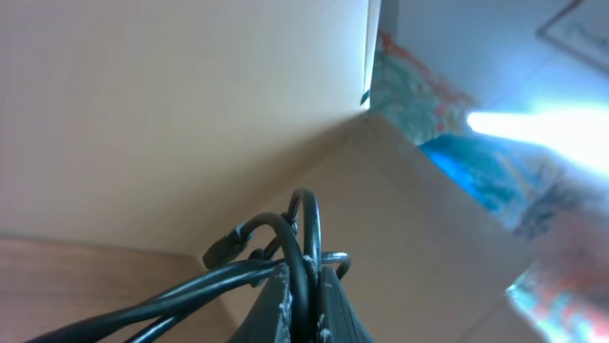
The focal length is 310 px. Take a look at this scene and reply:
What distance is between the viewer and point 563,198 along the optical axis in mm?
2179

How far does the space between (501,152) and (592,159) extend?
0.52m

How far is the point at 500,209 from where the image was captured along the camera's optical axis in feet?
7.33

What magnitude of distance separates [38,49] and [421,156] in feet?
2.95

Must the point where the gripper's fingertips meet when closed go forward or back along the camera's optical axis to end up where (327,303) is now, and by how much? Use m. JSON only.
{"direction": "back", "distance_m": 0.026}

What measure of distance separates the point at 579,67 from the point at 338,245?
1.96 metres

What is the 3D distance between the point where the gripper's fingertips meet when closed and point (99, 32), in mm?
385

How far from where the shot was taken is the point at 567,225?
213.2cm

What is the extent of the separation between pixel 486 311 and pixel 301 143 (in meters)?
0.66

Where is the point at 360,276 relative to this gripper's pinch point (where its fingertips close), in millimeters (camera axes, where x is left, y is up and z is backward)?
(-159, -267, -792)

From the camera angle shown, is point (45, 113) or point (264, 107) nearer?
point (45, 113)

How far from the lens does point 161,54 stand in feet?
1.33

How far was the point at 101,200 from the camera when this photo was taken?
21.27 inches

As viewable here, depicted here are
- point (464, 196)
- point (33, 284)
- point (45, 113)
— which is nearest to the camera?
point (45, 113)

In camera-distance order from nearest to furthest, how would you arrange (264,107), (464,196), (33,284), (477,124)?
1. (33,284)
2. (264,107)
3. (464,196)
4. (477,124)

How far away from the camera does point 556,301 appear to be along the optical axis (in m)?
2.04

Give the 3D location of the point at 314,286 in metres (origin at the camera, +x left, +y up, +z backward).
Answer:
(-0.003, -0.033, -0.090)

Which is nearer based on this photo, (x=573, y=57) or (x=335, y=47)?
(x=335, y=47)

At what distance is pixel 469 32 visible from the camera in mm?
2163

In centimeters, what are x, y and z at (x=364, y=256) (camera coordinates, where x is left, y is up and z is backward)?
(-17.5, -24.7, -90.1)

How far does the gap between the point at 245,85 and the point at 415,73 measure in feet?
7.73

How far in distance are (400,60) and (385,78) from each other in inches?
8.29

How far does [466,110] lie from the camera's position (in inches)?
94.04

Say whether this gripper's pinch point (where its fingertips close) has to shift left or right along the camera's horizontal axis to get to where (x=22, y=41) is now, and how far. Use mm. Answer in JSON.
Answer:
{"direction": "left", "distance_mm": 281}

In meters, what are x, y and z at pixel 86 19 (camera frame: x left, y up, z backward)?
(0.232, 0.162, -0.324)

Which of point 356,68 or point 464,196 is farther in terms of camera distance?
point 464,196

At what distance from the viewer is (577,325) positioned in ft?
6.50
